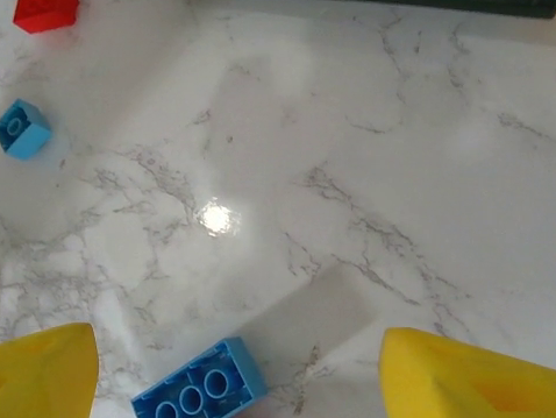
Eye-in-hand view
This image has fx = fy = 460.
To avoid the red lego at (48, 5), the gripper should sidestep right.
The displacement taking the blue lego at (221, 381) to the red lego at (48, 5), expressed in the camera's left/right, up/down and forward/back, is 5.5 in to the left, 9.2 in up and 5.2 in forward.
